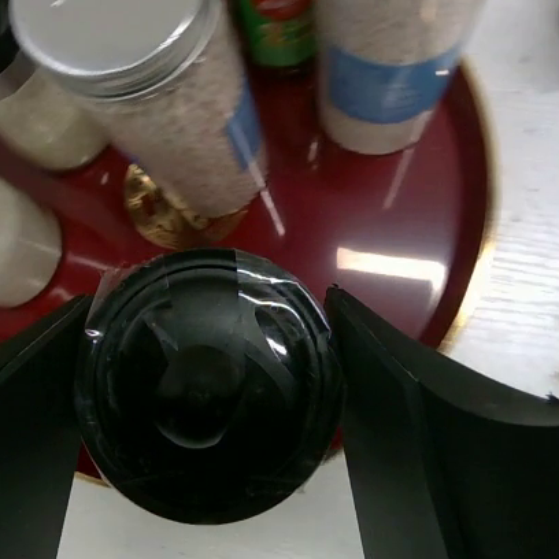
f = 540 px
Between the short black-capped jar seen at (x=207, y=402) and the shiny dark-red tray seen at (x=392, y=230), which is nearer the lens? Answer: the short black-capped jar
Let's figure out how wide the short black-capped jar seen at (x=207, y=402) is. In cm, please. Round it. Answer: 6 cm
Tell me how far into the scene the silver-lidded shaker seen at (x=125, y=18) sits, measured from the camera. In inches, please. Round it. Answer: 6 in
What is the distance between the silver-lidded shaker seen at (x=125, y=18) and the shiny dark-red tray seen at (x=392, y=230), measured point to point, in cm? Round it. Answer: 17 cm
